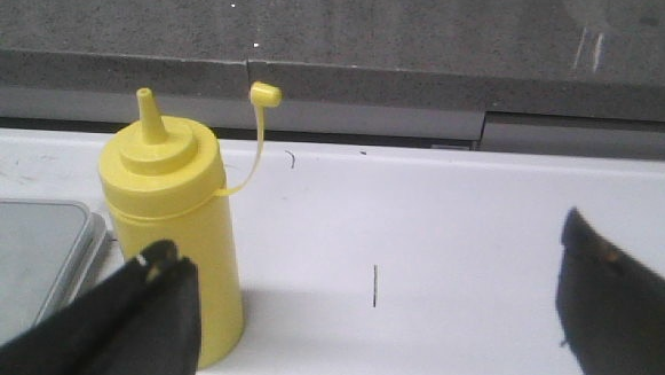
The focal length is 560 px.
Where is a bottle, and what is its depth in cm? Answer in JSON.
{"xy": [161, 166], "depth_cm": 27.8}
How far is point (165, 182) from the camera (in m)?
0.28
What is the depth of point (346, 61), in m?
0.51
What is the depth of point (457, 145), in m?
0.56
